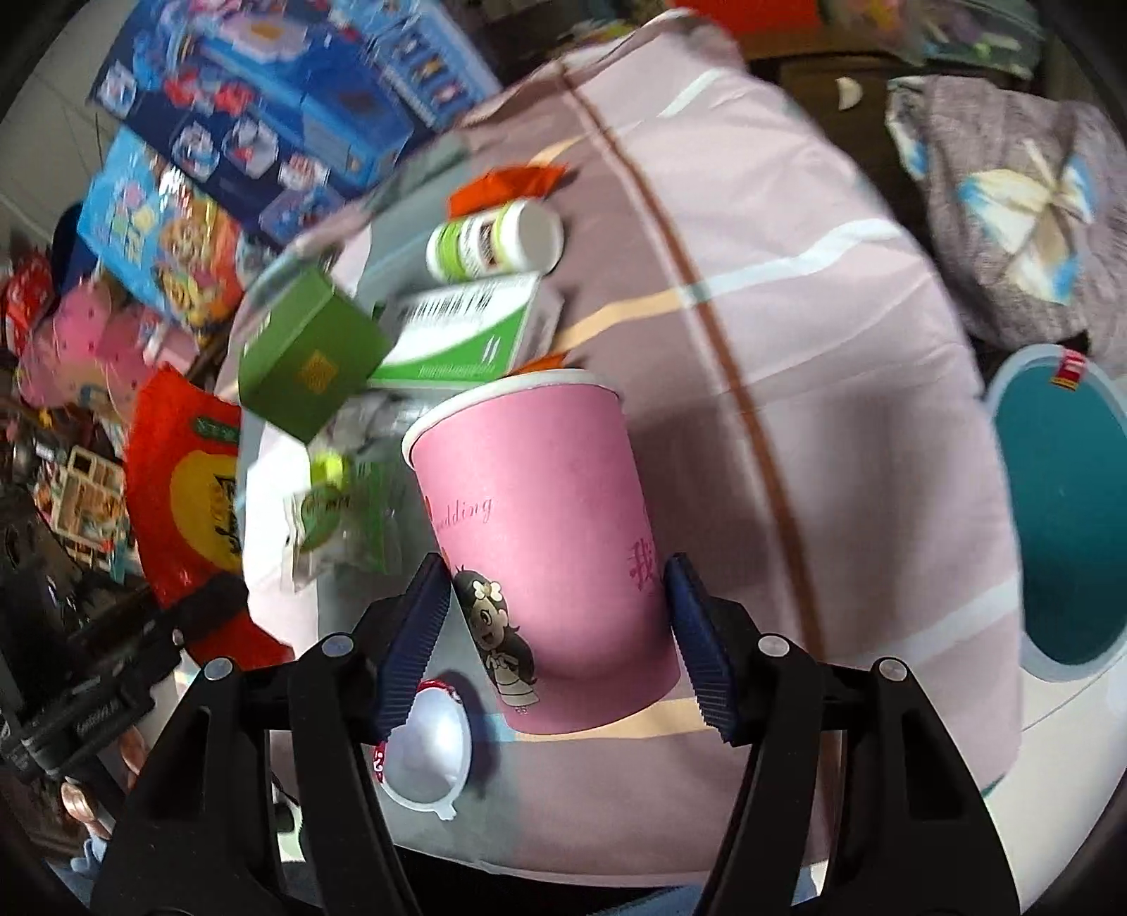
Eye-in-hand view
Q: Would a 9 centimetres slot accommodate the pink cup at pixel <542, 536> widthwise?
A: yes
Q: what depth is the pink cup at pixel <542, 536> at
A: 4 inches, roughly.
